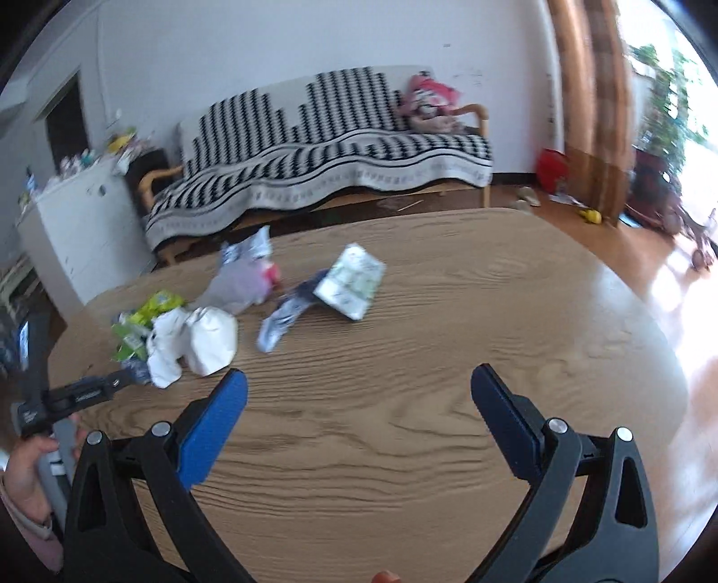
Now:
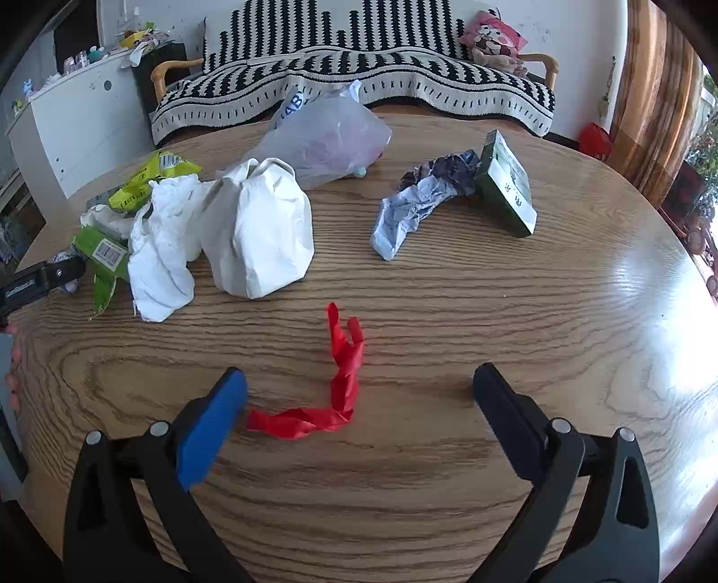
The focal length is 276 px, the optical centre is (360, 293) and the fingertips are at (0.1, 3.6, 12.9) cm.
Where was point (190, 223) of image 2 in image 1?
[176, 338]
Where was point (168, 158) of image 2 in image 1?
[161, 297]
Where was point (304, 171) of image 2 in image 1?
[232, 303]
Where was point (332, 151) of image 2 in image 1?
[238, 294]
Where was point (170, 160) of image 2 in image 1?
[163, 298]
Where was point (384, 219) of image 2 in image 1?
[265, 331]
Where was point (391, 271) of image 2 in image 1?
[268, 357]
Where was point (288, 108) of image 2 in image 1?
[226, 259]
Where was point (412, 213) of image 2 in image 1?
[279, 325]
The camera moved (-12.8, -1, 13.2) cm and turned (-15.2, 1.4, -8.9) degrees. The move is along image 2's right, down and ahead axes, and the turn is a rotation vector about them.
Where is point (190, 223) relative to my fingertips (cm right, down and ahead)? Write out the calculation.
In image 1: (176, 338)
Lens distortion: too large to triangulate
Depth by eye ~ 13.7 cm
Right of the camera ~ -10.1 cm
Down from the camera ~ -4.2 cm
From the fingertips = (right, down, depth) - fingertips = (-10.1, -4.2, 13.7) - (0.1, 3.6, 12.9) = (-10.2, -7.8, 0.8) cm
Is that point where the fingertips would close? no
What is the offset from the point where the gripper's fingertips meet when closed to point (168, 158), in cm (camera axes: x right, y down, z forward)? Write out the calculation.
In image 1: (161, 297)
Lens distortion: too large to triangulate
Depth by eye ~ 16.6 cm
Right of the camera ~ -15.9 cm
Down from the camera ~ -11.1 cm
From the fingertips = (right, down, depth) - fingertips = (-15.9, -11.1, 16.6) - (0.1, 3.6, 12.9) = (-16.0, -14.7, 3.7) cm
Is that point where the fingertips would close? no
